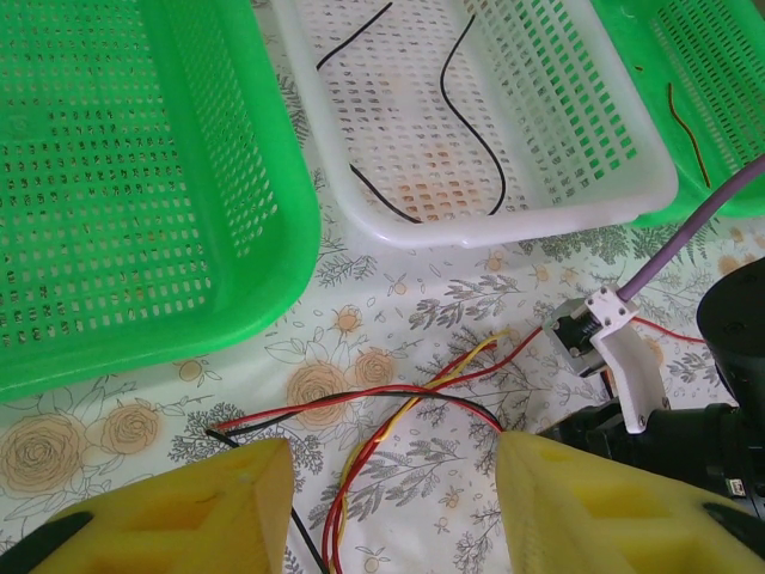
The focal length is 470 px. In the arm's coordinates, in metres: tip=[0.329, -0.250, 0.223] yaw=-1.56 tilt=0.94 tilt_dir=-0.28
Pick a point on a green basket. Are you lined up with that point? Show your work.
Green basket: pixel (160, 209)
Spot straight below the gripper: (264, 488)
Gap right in the image ≈ -0.084 m
Gap up in the image ≈ 0.164 m
Image right, in the arm's axes = (cos(yaw), sin(yaw)) = (cos(-1.56), sin(-1.56)) = (0.011, -1.000)
Image up, in the arm's axes = (-sin(yaw), cos(yaw)) = (1.000, 0.011)
Move = gap right × image right + gap up × image up = -0.084 × (0.011, -1.000) + 0.164 × (1.000, 0.011) = (0.163, 0.086) m
Goal = tip + move = (0.329, -0.250) + (0.163, 0.086) = (0.492, -0.164) m
Length of the move = √(0.163² + 0.086²) = 0.184 m
Lined up (within 0.02 m)? 0.184 ≥ 0.02, so no
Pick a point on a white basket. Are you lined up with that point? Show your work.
White basket: pixel (538, 78)
Spot straight below the gripper: (264, 488)
Gap right in the image ≈ 0.195 m
Gap up in the image ≈ 0.333 m
Image right, in the arm's axes = (cos(yaw), sin(yaw)) = (cos(-1.56), sin(-1.56)) = (0.011, -1.000)
Image up, in the arm's axes = (-sin(yaw), cos(yaw)) = (1.000, 0.011)
Move = gap right × image right + gap up × image up = 0.195 × (0.011, -1.000) + 0.333 × (1.000, 0.011) = (0.335, -0.191) m
Goal = tip + move = (0.329, -0.250) + (0.335, -0.191) = (0.664, -0.441) m
Length of the move = √(0.335² + (-0.191)²) = 0.386 m
Lined up (within 0.02 m)? 0.386 ≥ 0.02, so no
